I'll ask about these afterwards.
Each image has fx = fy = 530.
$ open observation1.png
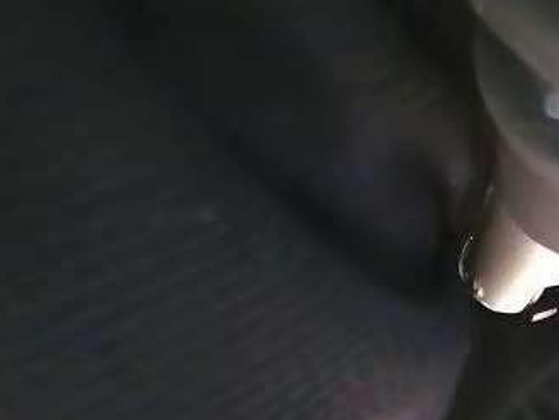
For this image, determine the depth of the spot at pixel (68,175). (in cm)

Approximately 6.6 cm

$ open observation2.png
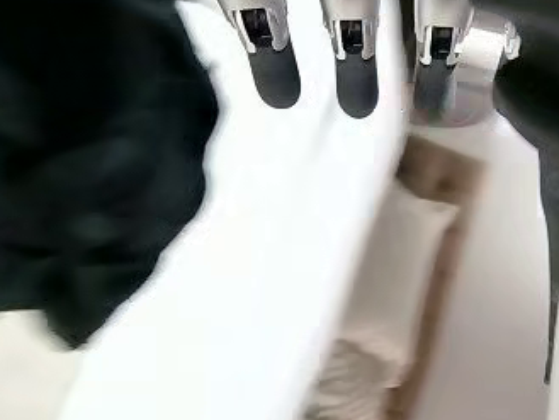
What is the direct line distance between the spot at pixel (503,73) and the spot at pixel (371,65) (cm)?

Approximately 11.7 cm

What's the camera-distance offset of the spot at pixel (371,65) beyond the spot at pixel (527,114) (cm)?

Approximately 11.8 cm

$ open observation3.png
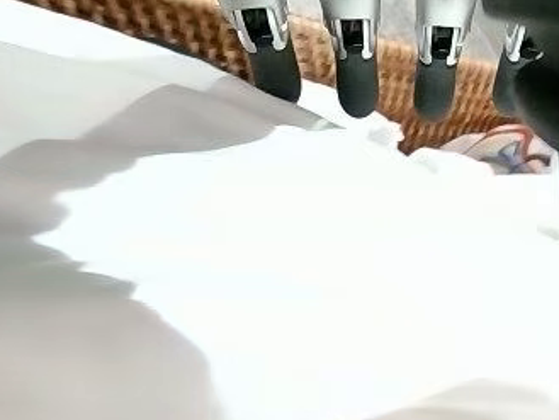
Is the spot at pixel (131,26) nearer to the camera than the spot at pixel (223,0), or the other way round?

The spot at pixel (223,0)

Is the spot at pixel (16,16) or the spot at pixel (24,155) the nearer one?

The spot at pixel (24,155)

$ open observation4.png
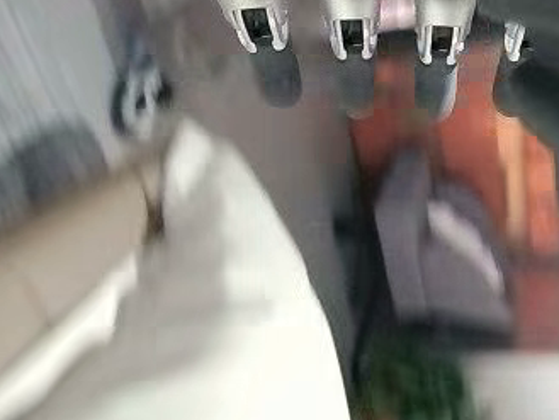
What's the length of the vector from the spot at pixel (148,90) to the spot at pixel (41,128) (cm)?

Approximately 31.3 cm

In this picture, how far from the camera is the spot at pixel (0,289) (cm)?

Approximately 58.2 cm

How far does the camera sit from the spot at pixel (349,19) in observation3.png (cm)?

Approximately 16.0 cm

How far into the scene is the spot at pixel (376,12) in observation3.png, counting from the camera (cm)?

Approximately 16.2 cm

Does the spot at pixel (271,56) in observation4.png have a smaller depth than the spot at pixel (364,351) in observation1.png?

No

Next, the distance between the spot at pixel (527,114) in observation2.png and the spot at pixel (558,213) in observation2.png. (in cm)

Approximately 1.7 cm

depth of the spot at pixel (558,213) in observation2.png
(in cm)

Approximately 7.2 cm

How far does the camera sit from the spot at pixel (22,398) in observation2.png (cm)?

Approximately 59.2 cm

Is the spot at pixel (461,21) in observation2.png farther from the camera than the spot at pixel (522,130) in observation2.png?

Yes

